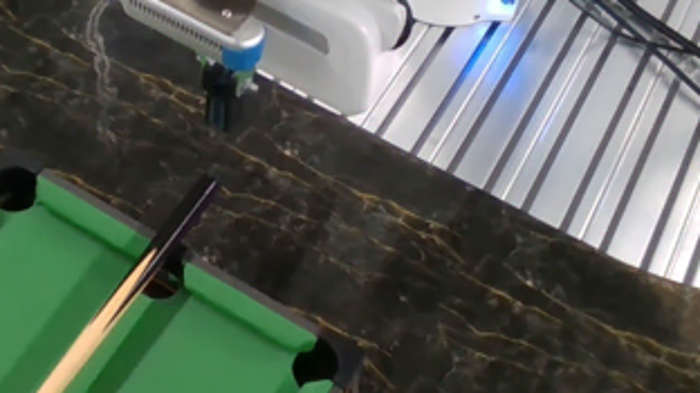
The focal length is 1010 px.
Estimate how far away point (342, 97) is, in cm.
56.8
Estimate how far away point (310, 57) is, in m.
0.560
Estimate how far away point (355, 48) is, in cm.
53.5
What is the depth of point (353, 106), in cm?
56.8
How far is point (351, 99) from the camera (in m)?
0.565
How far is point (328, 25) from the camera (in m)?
0.534
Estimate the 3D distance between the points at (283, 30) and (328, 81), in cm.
3.8
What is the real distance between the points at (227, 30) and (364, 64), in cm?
8.9
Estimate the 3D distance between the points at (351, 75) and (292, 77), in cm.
4.3
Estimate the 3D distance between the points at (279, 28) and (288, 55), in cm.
1.7
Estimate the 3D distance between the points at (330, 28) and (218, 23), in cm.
7.9
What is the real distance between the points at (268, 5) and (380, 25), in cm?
6.3
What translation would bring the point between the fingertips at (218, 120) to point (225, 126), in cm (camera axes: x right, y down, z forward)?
0.5, 0.5, -1.4
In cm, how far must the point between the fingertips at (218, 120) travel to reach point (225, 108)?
3.1
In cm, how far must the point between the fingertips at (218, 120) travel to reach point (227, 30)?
11.2
